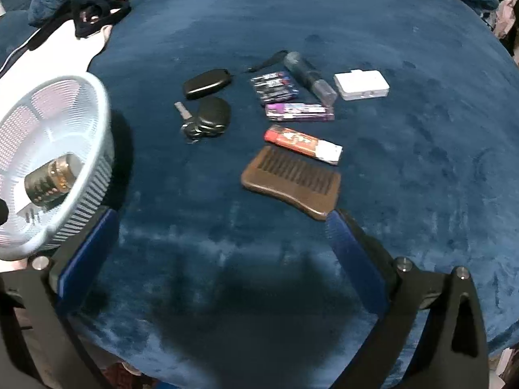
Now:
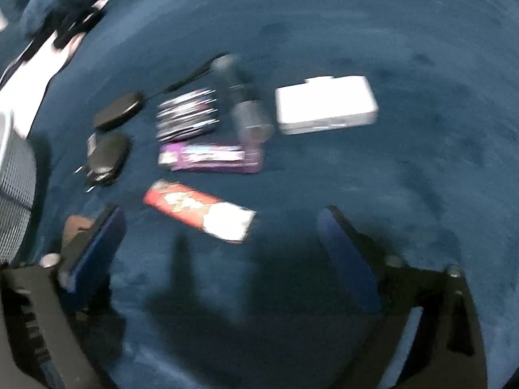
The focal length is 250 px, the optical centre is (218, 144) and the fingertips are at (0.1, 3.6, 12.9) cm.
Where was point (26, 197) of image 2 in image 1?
[109, 157]
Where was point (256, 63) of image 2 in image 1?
[311, 59]
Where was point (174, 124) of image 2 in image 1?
[269, 91]
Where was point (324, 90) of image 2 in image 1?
[362, 76]
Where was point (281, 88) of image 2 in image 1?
[337, 74]
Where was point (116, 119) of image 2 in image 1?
[209, 89]
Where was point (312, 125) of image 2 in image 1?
[359, 94]
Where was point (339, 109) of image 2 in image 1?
[372, 86]
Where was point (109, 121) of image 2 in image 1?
[202, 90]
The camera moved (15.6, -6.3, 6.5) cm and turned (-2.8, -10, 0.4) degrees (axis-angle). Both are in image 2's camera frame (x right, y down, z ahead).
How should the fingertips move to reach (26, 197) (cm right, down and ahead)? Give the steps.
Same point in image 1: (109, 157)
Lens distortion: too large to triangulate
Estimated depth ≈ 23.0 cm
Right of the camera ≈ -23.2 cm
Down from the camera ≈ 6.4 cm
Offset = (right, down, depth) - fingertips = (-23.2, 6.4, 23.0) - (0.1, 3.6, 12.9) = (-23.3, 2.8, 10.1) cm
Is that point where the fingertips would close? no
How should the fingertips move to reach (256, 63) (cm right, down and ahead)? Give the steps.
Same point in image 1: (311, 59)
Lens distortion: too large to triangulate
Estimated depth ≈ 23.7 cm
Right of the camera ≈ 3.8 cm
Down from the camera ≈ -8.0 cm
Offset = (right, down, depth) - fingertips = (3.8, -8.0, 23.7) - (0.1, 3.6, 12.9) = (3.7, -11.6, 10.8) cm
Is that point where the fingertips would close? no
